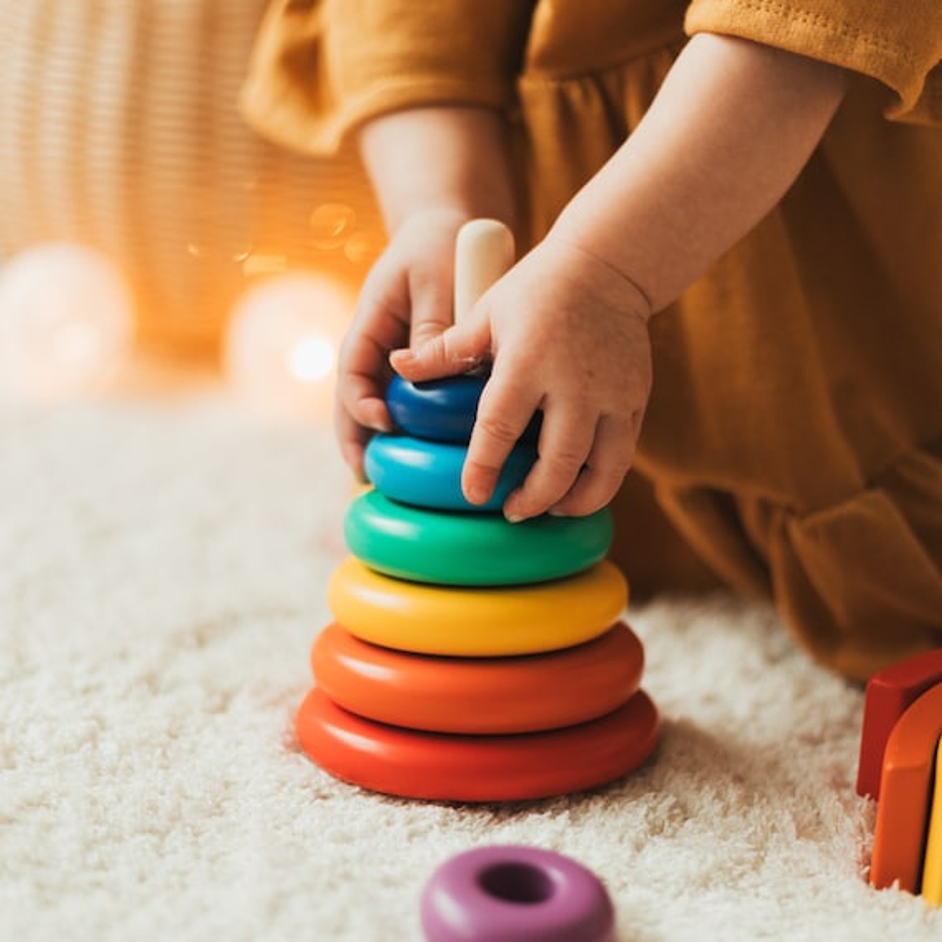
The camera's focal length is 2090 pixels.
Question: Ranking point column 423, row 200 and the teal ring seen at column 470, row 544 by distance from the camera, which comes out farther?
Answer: point column 423, row 200

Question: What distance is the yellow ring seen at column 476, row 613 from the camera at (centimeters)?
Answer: roughly 68.0 cm

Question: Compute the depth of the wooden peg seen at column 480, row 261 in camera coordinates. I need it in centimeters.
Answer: roughly 69.9 cm

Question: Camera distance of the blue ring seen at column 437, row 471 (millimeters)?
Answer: roughly 684 mm

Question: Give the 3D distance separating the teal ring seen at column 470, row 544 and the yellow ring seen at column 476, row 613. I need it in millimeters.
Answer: roughly 23 mm

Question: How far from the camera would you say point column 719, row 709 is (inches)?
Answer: roughly 30.3 in

